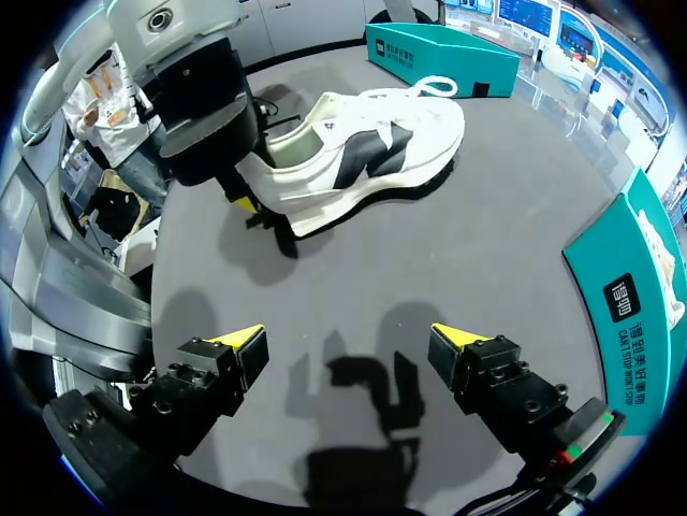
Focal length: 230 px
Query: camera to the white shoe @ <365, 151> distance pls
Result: 22 centimetres
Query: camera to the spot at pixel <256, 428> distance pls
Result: 17 centimetres
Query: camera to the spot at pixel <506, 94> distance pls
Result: 40 centimetres
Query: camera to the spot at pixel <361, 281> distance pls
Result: 24 centimetres
